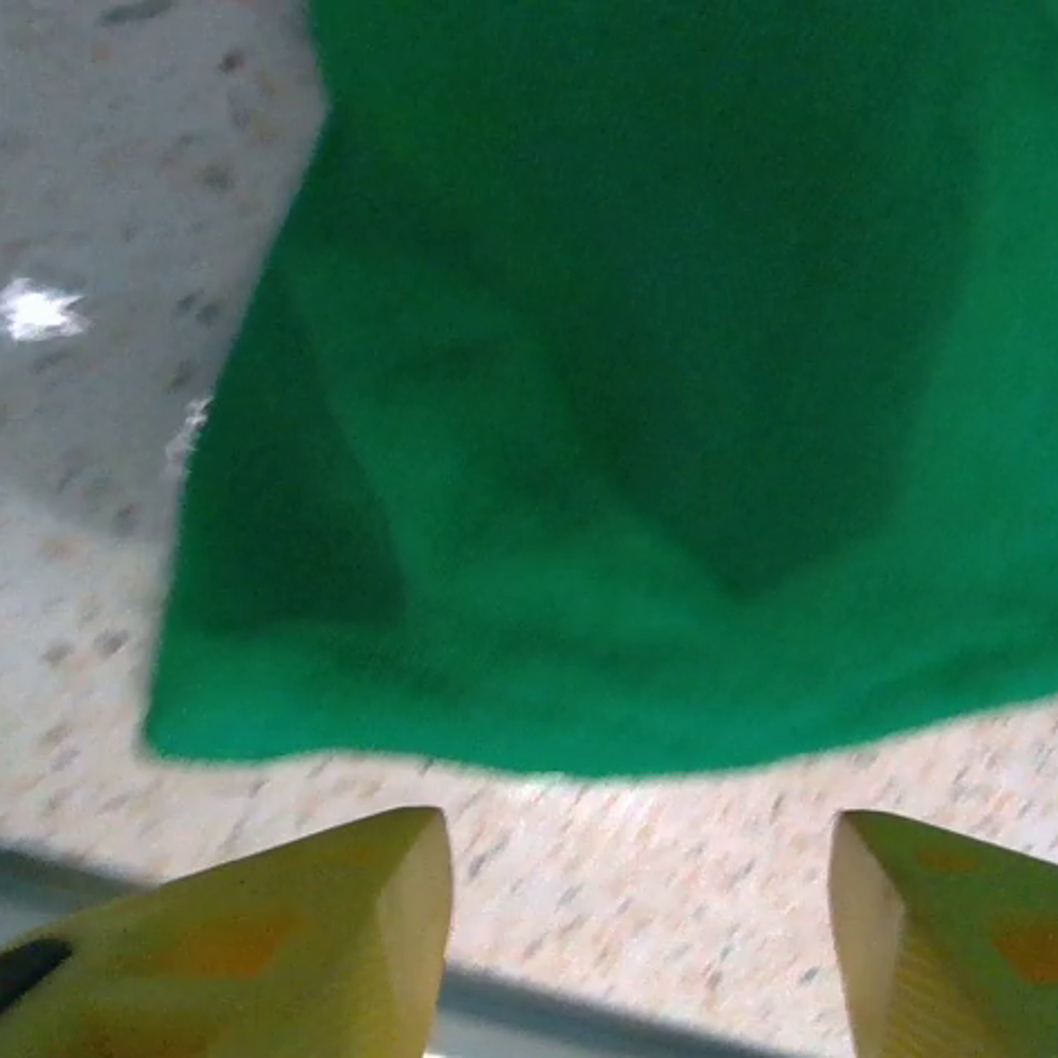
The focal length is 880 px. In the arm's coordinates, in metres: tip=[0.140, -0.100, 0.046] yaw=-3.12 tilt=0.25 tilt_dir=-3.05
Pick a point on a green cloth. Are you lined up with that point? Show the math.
Green cloth: at (738, 382)
Spot straight below the gripper: (587, 702)
Offset right in the image ≈ 0.020 m
Offset up in the image ≈ 0.043 m
Image right, in the arm's axes = (cos(yaw), sin(yaw)) = (cos(-3.12), sin(-3.12)) = (-1.000, -0.022)
Image up, in the arm's axes = (-sin(yaw), cos(yaw)) = (0.022, -1.000)
Move = offset right * image right + offset up * image up = 0.020 * (-1.000, -0.022) + 0.043 * (0.022, -1.000) = (-0.019, -0.043) m
Target = tip + move = (0.140, -0.100) + (-0.019, -0.043) = (0.121, -0.143) m
Length of the move = sqrt((-0.019)^2 + (-0.043)^2) = 0.047 m
Lined up (within 0.02 m)? 0.047 >= 0.02, so no
